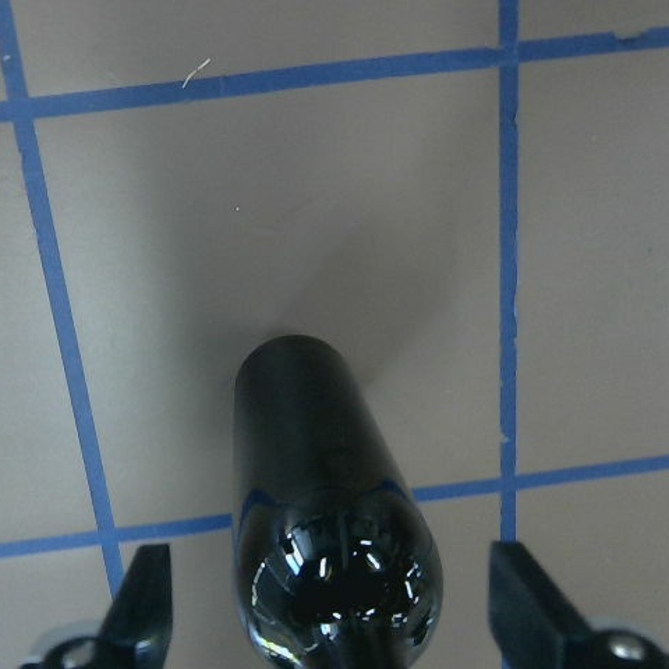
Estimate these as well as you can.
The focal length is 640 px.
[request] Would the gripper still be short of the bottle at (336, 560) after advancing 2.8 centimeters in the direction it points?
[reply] No.
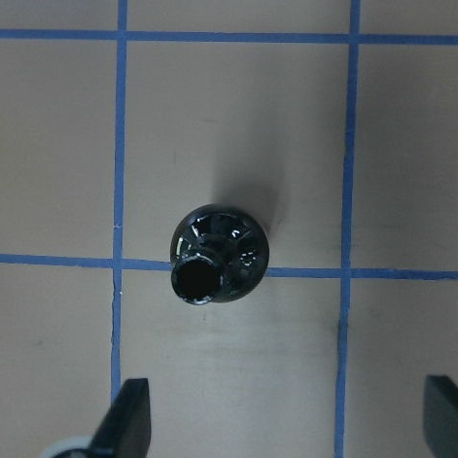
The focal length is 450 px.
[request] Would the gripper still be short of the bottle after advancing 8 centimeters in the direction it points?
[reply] Yes.
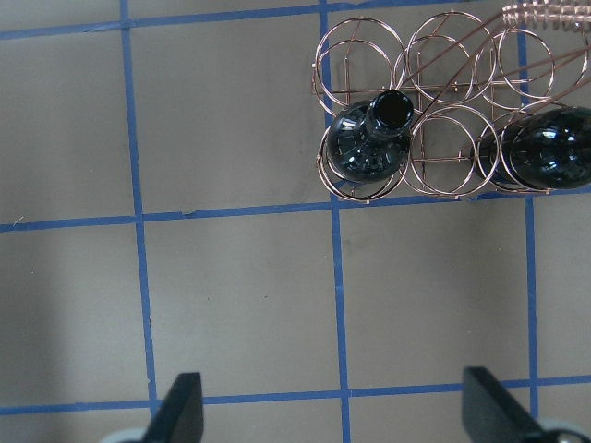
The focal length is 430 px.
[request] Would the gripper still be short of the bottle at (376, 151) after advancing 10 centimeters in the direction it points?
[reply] Yes.
